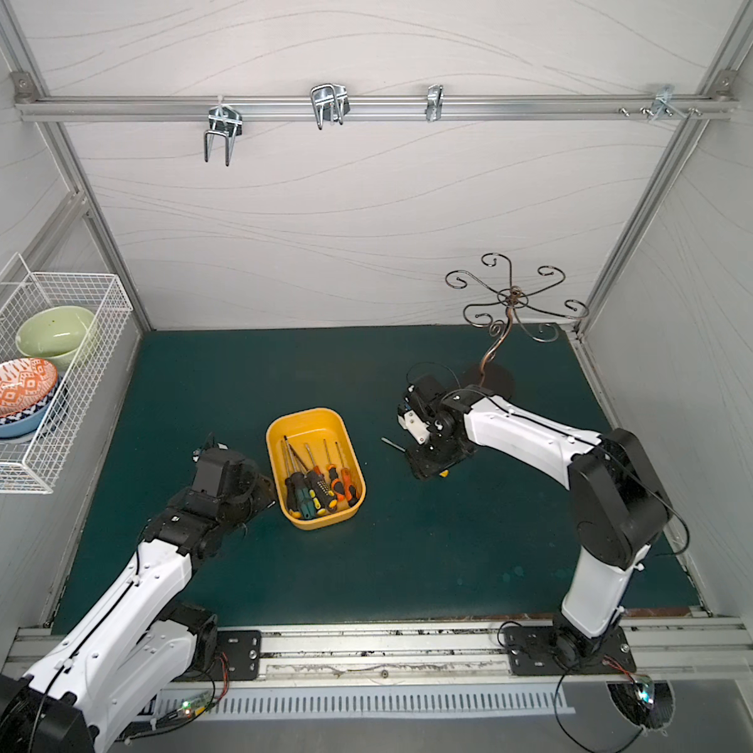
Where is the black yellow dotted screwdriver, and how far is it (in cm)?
(322, 490), 89.0 cm
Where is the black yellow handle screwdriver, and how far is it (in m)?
(292, 480), 0.920 m
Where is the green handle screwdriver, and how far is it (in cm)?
(299, 485), 90.9 cm
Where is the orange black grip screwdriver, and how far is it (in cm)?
(349, 492), 90.6 cm
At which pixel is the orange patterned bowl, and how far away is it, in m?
(10, 388), 0.651 m
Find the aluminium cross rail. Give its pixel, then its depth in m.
(28, 106), 0.778 m
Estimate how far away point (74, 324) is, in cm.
73.0
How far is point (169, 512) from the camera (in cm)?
60.2
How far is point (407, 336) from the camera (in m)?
1.233
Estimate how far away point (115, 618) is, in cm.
47.3
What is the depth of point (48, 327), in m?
0.742
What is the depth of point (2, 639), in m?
0.740
